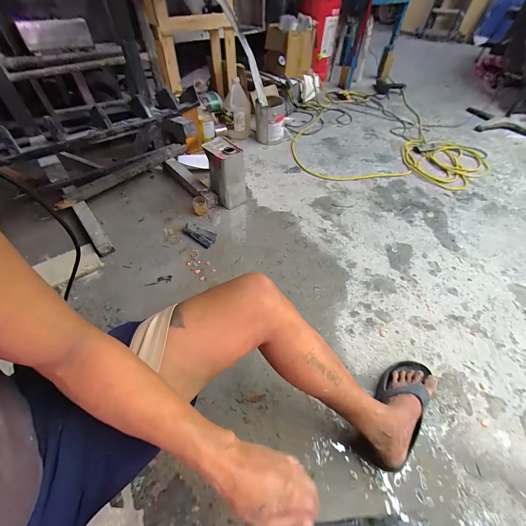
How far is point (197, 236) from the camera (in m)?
0.999
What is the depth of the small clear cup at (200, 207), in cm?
109.6
